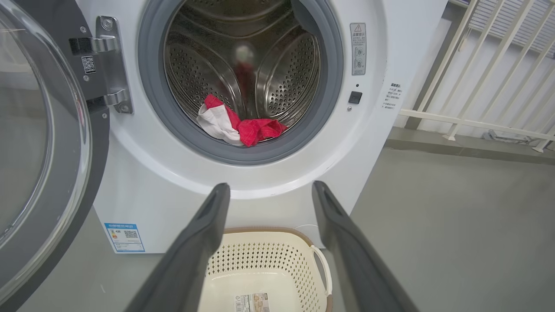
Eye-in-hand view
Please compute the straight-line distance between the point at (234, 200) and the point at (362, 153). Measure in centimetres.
29.6

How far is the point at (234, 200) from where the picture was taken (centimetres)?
48.5

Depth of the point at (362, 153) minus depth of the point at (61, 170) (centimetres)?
21.2

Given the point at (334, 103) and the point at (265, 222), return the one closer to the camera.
point at (334, 103)

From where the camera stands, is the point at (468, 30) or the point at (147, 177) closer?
point at (147, 177)

